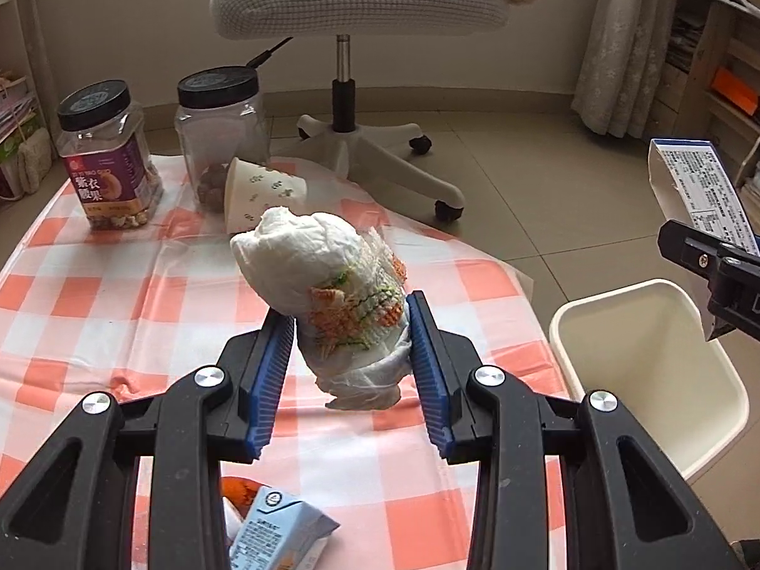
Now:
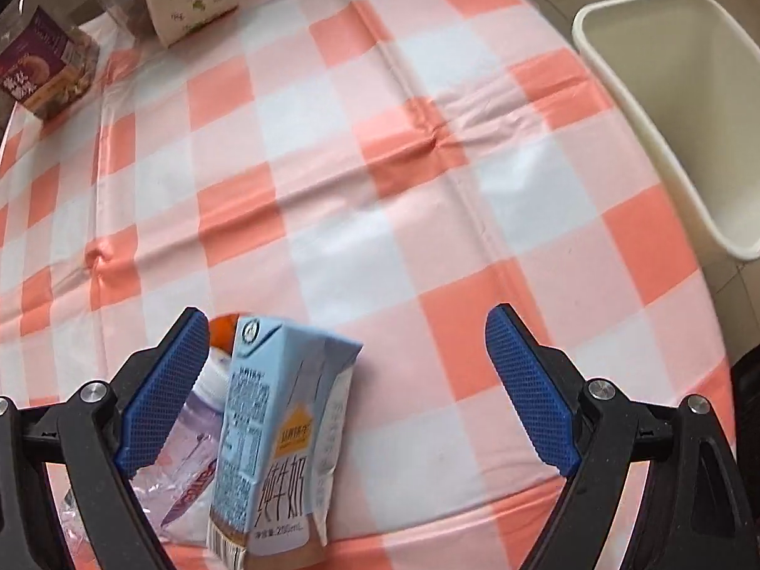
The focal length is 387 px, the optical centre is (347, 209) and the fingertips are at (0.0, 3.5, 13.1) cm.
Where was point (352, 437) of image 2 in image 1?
out of view
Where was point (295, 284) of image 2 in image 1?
[296, 472]
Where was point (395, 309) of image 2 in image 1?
[366, 506]
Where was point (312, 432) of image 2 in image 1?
out of view
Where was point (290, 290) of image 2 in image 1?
[291, 475]
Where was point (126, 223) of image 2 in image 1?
[158, 370]
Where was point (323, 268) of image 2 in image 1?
[320, 467]
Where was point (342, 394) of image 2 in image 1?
[317, 553]
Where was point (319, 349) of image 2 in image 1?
[314, 521]
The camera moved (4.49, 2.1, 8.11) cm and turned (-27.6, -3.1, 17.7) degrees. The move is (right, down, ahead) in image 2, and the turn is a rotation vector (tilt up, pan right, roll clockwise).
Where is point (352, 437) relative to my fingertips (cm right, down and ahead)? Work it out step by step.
Same point in image 1: out of view, so can't triangulate
Depth by eye ≈ 16.5 cm
Right of the camera ≈ 0.2 cm
Down from the camera ≈ 11.1 cm
From the fingertips = (right, down, depth) - fingertips = (0.2, 11.1, 16.5) - (0.0, 3.5, 13.1) = (0.2, 7.6, 3.4) cm
Between the fingers? no
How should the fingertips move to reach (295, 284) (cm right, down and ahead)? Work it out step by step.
Same point in image 1: (296, 472)
Lens distortion: too large to triangulate
Depth by eye ≈ 20.4 cm
Right of the camera = (x - centre x) * depth / focal length = (295 - 347) * 20.4 / 387 = -2.7 cm
Down from the camera = (y - centre y) * depth / focal length = (284 - 209) * 20.4 / 387 = 4.0 cm
From the fingertips = (right, down, depth) - fingertips = (-2.7, 4.0, 20.4) - (0.0, 3.5, 13.1) = (-2.7, 0.5, 7.3) cm
Between the fingers? no
